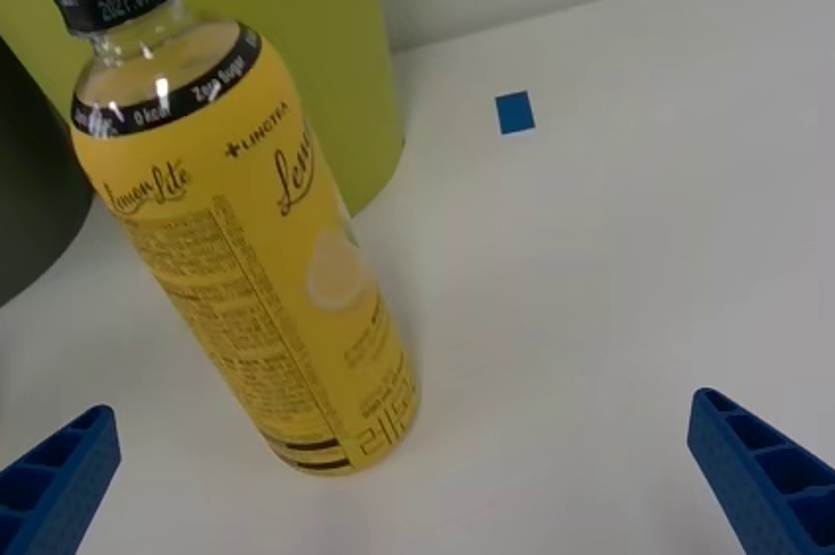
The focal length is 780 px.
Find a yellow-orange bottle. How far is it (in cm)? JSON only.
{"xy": [209, 158], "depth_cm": 19.4}
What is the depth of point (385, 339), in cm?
27.0
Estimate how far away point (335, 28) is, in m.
0.347
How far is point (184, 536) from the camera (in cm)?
28.7
